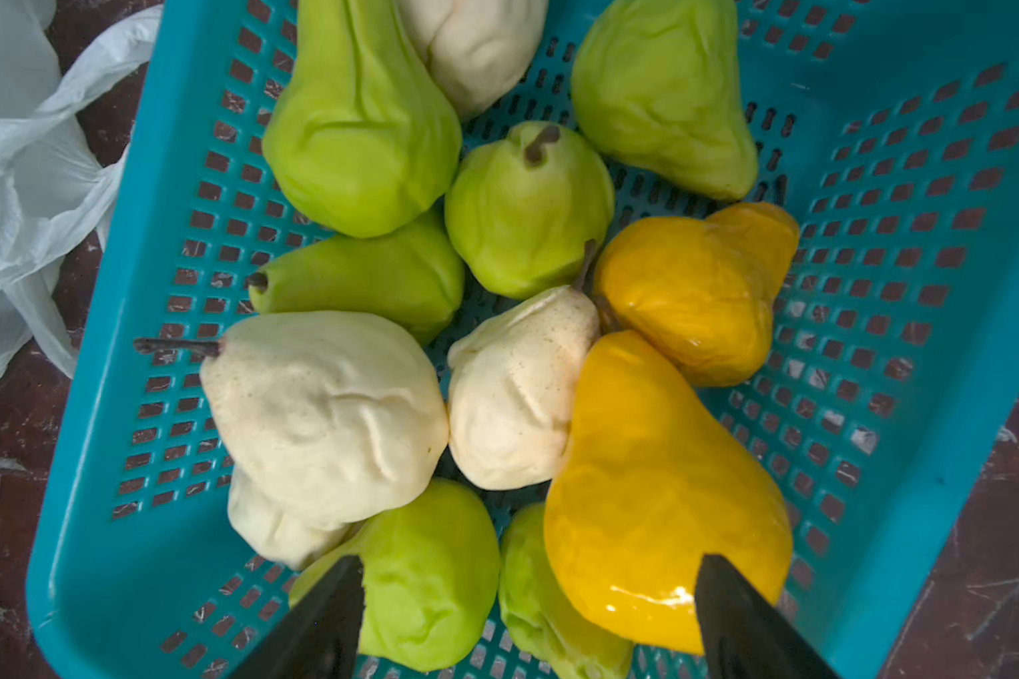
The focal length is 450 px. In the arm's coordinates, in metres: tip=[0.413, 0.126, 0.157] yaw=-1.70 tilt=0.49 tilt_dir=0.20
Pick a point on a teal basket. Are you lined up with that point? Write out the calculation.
Teal basket: at (1006, 275)
Spot straight below the gripper: (557, 490)
Offset right in the image ≈ 0.112 m
Offset up in the image ≈ 0.063 m
Image right, in the arm's axes = (cos(yaw), sin(yaw)) = (cos(-1.70), sin(-1.70)) = (-0.129, -0.992)
Image up, in the arm's axes = (-sin(yaw), cos(yaw)) = (0.992, -0.129)
Move = offset right × image right + offset up × image up = 0.112 × (-0.129, -0.992) + 0.063 × (0.992, -0.129) = (0.048, -0.119) m
Goal = tip + move = (0.413, 0.126) + (0.048, -0.119) = (0.461, 0.007) m
Length of the move = √(0.048² + (-0.119)²) = 0.128 m
Lined up (within 0.02 m)? 0.128 ≥ 0.02, so no
